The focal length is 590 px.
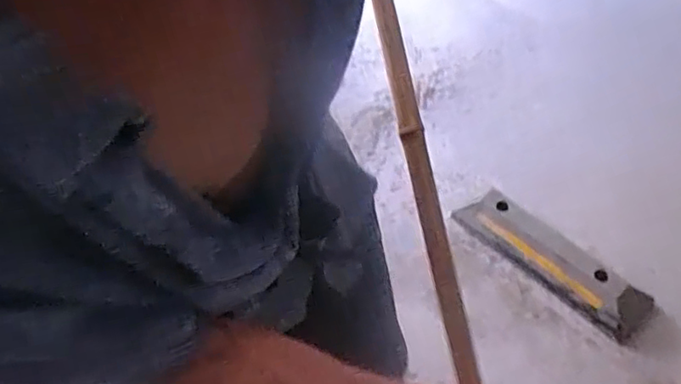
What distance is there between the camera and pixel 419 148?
1.968 feet

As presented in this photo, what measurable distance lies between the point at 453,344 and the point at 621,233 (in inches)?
56.84

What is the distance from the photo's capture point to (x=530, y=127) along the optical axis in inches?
81.28

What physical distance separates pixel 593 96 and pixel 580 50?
0.738 ft

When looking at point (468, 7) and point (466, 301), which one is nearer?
point (466, 301)

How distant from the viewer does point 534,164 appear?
199.4 cm

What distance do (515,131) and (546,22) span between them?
59.7 centimetres

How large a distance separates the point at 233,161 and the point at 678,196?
6.437 ft

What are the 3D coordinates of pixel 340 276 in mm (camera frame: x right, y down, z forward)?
(0, 93, 653)

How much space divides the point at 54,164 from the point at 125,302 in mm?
81

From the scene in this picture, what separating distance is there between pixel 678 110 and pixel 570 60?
413 millimetres

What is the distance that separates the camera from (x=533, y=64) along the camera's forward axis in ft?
7.219

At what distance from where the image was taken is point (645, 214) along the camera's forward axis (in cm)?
187.9

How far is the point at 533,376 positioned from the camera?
1439 millimetres

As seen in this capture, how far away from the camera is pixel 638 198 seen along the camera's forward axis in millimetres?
1935

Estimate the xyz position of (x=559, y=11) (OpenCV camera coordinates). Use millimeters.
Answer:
(904, -743, 2431)

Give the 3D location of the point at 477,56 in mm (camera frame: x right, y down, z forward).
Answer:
(509, -503, 2193)

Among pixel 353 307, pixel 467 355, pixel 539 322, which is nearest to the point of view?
pixel 467 355

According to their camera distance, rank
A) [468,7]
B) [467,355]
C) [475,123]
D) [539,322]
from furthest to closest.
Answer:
1. [468,7]
2. [475,123]
3. [539,322]
4. [467,355]

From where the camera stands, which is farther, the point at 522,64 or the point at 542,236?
the point at 522,64

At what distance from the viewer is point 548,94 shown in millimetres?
2138

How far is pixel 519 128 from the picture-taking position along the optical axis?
6.764 feet

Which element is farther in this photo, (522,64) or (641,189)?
(522,64)
